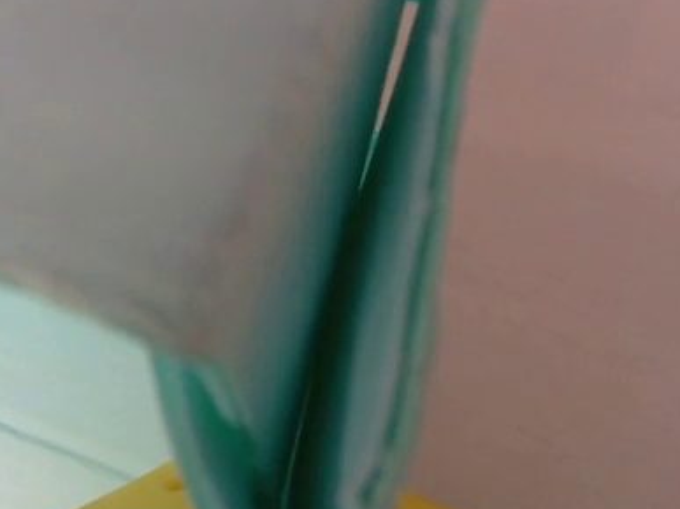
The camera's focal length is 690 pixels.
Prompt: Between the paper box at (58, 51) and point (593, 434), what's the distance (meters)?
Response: 0.128m

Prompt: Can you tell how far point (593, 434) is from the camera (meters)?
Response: 0.126m

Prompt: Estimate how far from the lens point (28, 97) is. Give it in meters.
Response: 0.137m

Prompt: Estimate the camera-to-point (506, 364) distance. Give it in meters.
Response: 0.128m

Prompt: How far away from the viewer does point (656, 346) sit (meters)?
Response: 0.129m

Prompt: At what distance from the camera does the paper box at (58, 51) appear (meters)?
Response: 0.140m

